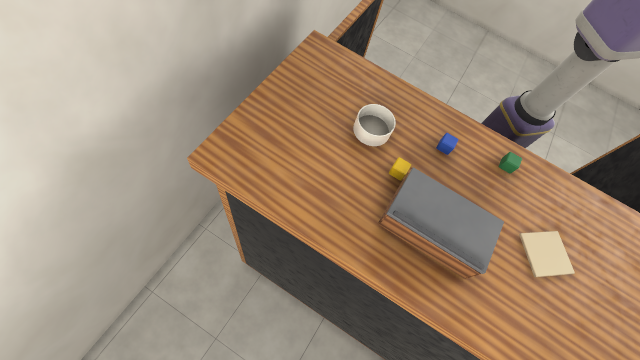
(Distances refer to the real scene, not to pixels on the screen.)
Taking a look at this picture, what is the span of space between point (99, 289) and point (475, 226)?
139.9cm

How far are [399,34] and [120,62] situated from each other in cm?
243.0

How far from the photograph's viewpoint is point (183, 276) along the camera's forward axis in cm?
174.0

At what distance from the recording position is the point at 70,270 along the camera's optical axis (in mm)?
1109

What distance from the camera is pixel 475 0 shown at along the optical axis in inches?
111.07

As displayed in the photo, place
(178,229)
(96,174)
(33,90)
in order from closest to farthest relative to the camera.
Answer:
1. (33,90)
2. (96,174)
3. (178,229)

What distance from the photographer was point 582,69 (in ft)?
2.943

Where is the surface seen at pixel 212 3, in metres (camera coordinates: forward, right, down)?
(1.002, -0.321, -0.527)

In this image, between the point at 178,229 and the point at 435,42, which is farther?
the point at 435,42

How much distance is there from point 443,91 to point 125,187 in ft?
7.404

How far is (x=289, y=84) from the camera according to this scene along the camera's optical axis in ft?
2.913

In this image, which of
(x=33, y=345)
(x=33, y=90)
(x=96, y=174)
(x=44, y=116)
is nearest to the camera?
(x=33, y=90)

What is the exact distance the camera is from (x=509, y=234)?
30.87 inches

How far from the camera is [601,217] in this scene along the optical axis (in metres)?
0.840

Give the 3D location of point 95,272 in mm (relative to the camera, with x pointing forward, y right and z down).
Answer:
(1243, -832, 343)

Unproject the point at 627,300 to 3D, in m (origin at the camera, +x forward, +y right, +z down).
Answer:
(0.753, 0.690, 0.270)

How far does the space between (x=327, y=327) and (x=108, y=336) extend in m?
1.047

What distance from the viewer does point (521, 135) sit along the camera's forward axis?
3.611 feet

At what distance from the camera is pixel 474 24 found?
9.708ft

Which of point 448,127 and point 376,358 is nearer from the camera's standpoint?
point 448,127

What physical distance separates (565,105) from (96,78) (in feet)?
10.292

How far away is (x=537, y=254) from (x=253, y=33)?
1173 millimetres

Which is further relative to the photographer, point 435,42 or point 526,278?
point 435,42
